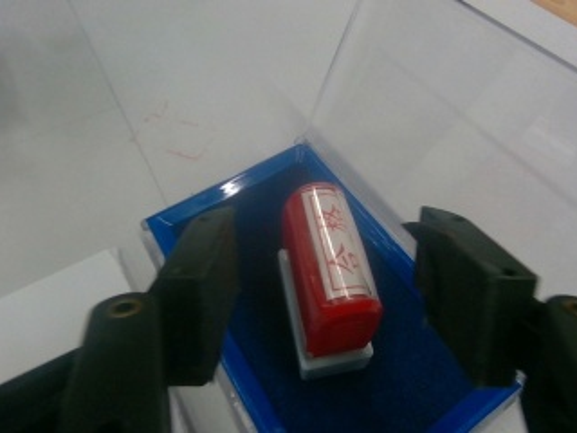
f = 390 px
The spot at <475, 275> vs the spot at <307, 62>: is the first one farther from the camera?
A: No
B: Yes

A

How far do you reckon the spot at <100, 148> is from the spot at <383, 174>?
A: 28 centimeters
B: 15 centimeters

B

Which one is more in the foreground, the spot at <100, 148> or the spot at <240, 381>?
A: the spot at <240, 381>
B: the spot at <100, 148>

A

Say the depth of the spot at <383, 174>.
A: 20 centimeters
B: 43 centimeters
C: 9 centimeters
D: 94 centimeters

A

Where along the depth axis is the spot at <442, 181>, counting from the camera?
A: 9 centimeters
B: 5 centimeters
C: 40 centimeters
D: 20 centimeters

D

